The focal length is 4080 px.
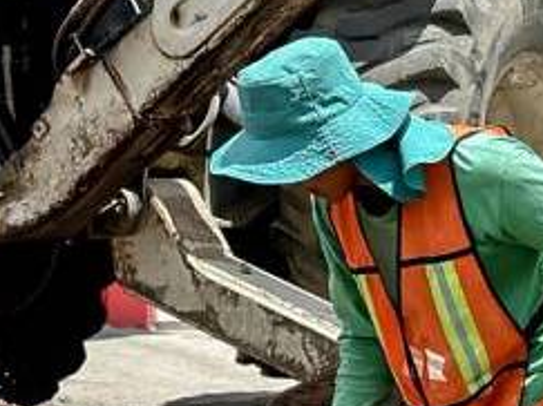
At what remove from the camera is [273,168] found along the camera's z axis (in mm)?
7379

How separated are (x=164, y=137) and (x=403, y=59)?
2.51 feet

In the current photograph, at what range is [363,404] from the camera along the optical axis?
8.38 metres

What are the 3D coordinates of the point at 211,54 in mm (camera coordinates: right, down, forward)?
(-155, -382, 10491)

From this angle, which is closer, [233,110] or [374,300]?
[374,300]

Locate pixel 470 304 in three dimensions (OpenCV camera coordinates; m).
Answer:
(0.38, 0.19, 7.81)

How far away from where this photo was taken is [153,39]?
1055 centimetres

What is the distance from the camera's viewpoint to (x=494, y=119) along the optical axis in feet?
40.3

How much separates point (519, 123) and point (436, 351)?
4846 mm

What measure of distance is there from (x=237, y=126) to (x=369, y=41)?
0.48 meters

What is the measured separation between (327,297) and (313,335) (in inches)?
27.0

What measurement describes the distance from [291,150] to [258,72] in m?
0.17

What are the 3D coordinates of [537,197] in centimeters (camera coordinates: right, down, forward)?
(49, -1, 748)

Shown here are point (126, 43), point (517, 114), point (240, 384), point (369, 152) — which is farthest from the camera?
point (240, 384)

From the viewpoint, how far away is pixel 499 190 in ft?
24.9

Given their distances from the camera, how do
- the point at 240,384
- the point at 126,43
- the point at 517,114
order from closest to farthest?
the point at 126,43 → the point at 517,114 → the point at 240,384

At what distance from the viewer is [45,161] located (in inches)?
422

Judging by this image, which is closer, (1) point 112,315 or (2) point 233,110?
(2) point 233,110

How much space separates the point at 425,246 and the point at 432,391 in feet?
1.24

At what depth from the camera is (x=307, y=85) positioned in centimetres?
738

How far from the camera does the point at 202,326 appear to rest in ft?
37.0

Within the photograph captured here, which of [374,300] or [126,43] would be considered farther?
[126,43]

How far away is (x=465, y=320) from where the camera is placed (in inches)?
309
